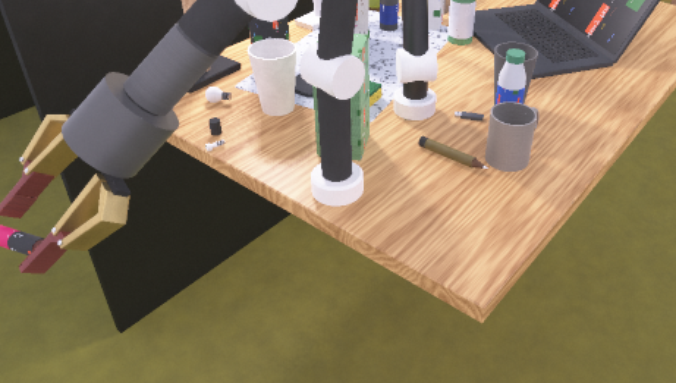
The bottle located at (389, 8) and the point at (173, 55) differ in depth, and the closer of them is the point at (173, 55).
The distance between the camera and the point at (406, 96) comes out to 41.5 inches.
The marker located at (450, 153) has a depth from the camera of 37.8 inches.
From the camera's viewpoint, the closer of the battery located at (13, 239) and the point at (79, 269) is the battery located at (13, 239).
